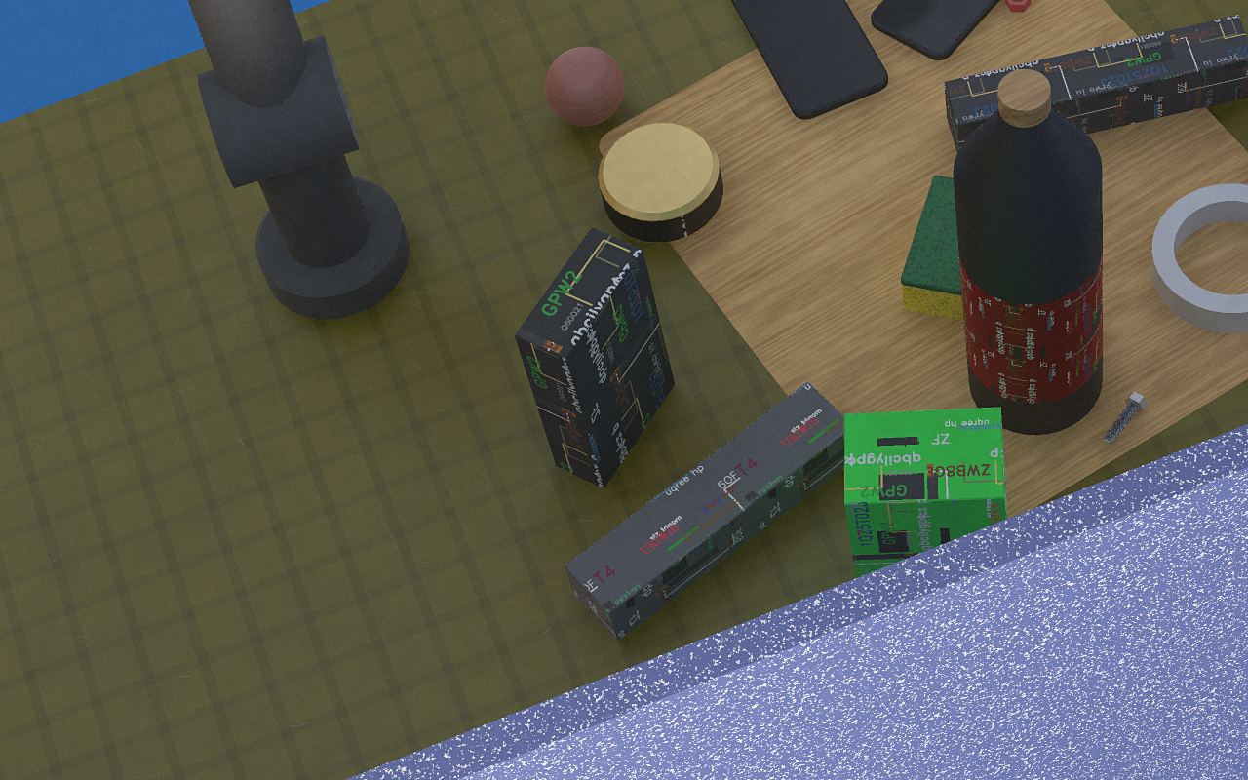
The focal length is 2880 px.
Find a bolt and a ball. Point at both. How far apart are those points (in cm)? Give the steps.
Bolt: at (1125, 416), depth ≈ 187.0 cm
Ball: at (584, 86), depth ≈ 202.5 cm
Gap across the image ≈ 42.2 cm
Depth gap = 202.5 − 187.0 = 15.5 cm
Straight-line distance = √(gap across the image² + depth gap²) = √(42.2² + 15.5²) = 45.0 cm
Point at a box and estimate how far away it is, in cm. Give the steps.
Location: (710, 512)
Edge pixels: (586, 606), (839, 412)
Size in pixels = √((839 − 586)² + (606 − 412)²) = 319 px
Physical size ≈ 20.7 cm
Depth = focal length × physical size / size in pixels = 2880 × 20.7 / 319 = 186.9 cm
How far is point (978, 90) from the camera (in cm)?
198.2
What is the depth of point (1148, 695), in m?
1.429
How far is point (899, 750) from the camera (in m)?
1.379
